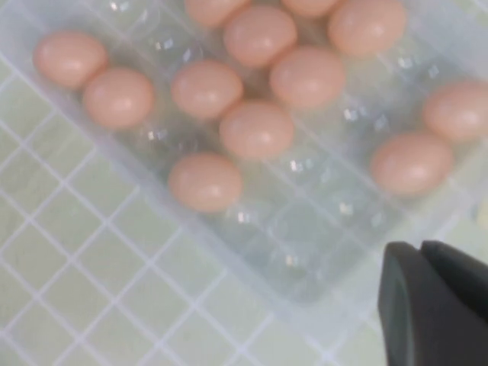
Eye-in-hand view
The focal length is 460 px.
Looking at the picture, what's the actual width of the egg seen at (203, 181)? A rough figure will do. Tell me briefly.
Answer: The physical width of the egg seen at (203, 181) comes out to 53 mm.
